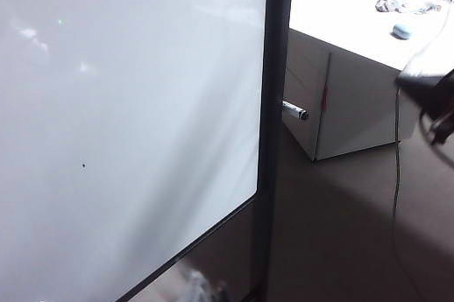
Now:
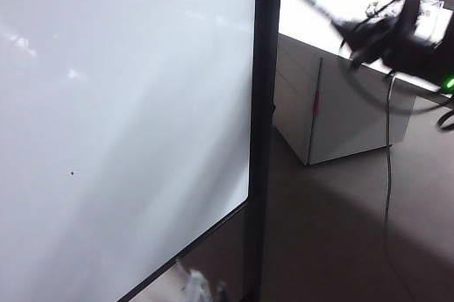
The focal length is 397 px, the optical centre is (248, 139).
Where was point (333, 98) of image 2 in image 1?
[341, 93]
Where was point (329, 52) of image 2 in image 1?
[338, 46]
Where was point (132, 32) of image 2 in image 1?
[143, 26]
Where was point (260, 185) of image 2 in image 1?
[268, 180]
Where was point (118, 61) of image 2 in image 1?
[128, 55]
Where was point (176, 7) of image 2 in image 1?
[187, 1]
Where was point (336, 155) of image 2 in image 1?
[344, 151]
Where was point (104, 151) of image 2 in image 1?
[114, 145]
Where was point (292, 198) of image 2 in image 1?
[298, 193]
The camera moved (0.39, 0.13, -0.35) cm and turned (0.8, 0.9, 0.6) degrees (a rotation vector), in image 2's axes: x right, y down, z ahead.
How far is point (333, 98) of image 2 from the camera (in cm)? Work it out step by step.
Match in image 1: (341, 93)
Lens distortion: small
With the camera's turn undone = (341, 93) rotated by (-0.8, -0.9, -0.6) degrees = (334, 98)
Disparity in x = 334 − 333 = 1 px, too small to triangulate
Depth by eye ≈ 166.9 cm
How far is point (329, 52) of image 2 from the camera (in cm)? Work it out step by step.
Match in image 1: (338, 46)
Lens distortion: small
With the camera's turn undone = (338, 46) rotated by (-0.8, -0.9, -0.6) degrees = (330, 51)
Disparity in x = 330 − 329 = 1 px, too small to triangulate
Depth by eye ≈ 111.0 cm
